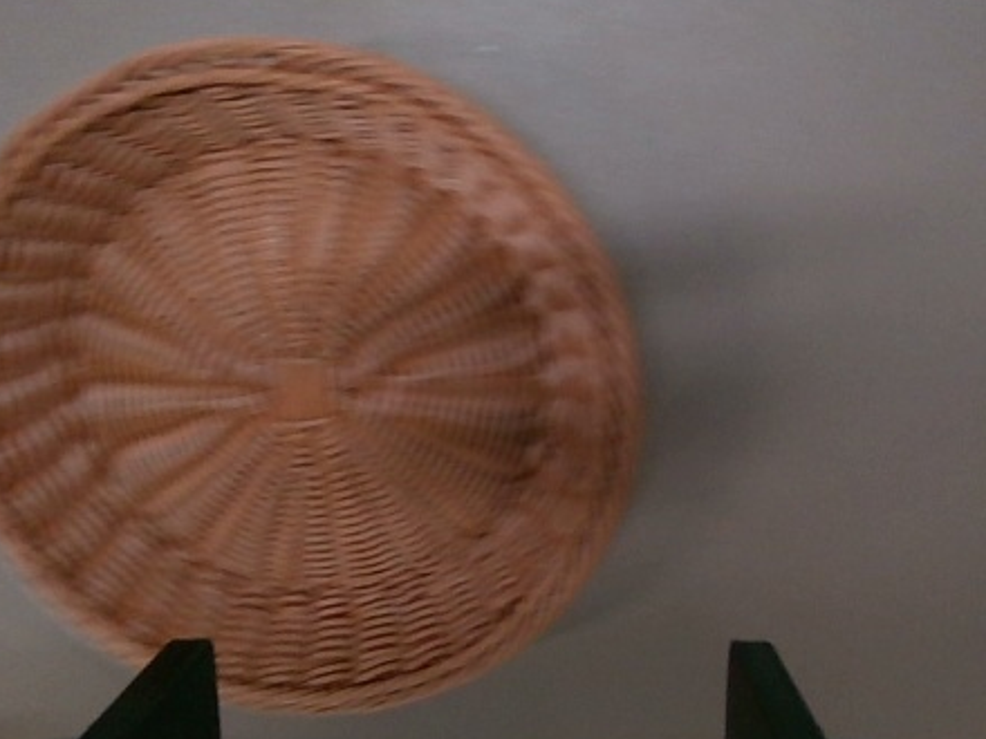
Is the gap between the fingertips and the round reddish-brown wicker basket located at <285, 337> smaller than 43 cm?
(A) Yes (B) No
A
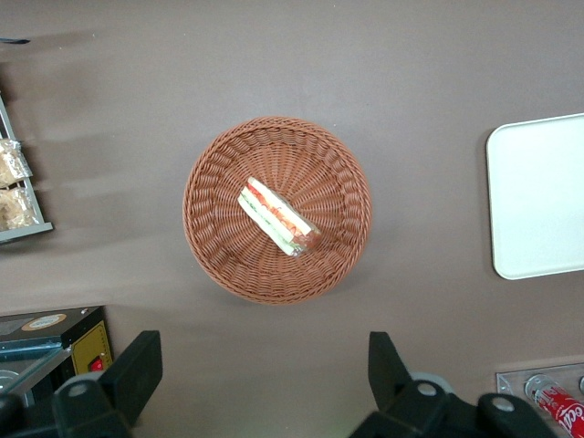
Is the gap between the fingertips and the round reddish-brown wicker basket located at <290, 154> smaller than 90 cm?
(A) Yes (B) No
A
